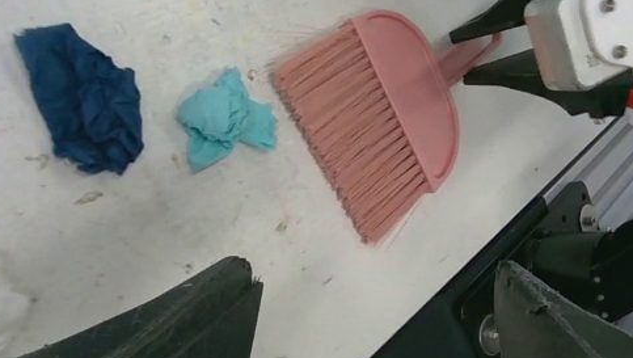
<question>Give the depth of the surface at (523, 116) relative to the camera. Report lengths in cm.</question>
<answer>Approximately 44.7 cm.</answer>
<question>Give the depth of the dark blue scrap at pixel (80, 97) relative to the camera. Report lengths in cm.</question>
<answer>Approximately 24.7 cm.</answer>
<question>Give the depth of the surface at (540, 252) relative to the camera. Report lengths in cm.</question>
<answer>Approximately 41.0 cm.</answer>
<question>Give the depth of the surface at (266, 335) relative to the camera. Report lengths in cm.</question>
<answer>Approximately 29.8 cm.</answer>
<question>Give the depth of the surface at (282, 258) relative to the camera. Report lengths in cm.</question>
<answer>Approximately 30.8 cm.</answer>
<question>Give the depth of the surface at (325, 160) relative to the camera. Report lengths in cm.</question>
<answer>Approximately 33.0 cm.</answer>
